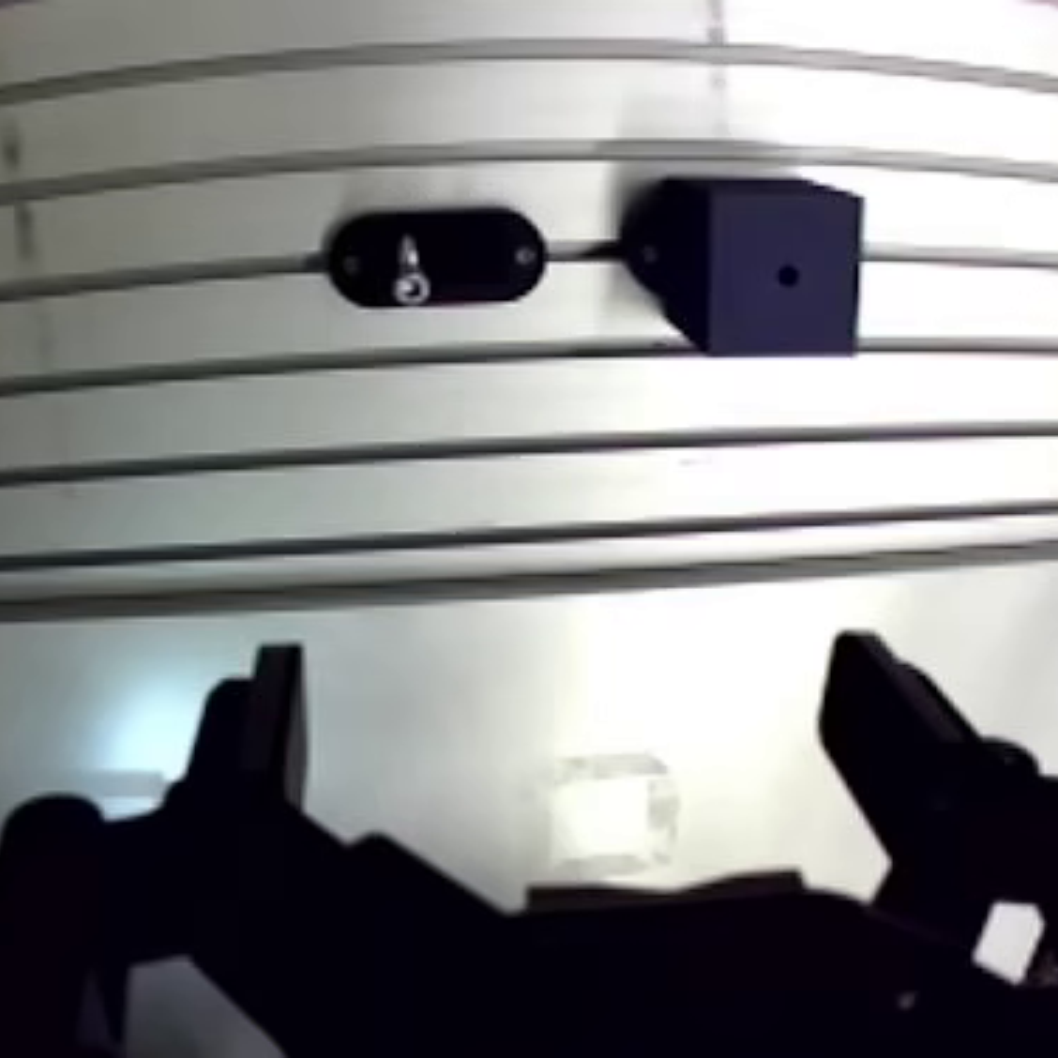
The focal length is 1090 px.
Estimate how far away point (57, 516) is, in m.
0.566
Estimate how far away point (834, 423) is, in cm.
54.5
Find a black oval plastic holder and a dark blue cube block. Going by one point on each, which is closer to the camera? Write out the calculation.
Black oval plastic holder: pixel (437, 260), depth ≈ 49.4 cm
Dark blue cube block: pixel (758, 260), depth ≈ 44.1 cm
Compare the depths: 44.1 < 49.4
Closer to the camera: dark blue cube block
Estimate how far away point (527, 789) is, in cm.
62.7
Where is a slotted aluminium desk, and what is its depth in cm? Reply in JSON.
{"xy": [319, 536], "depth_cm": 57.3}
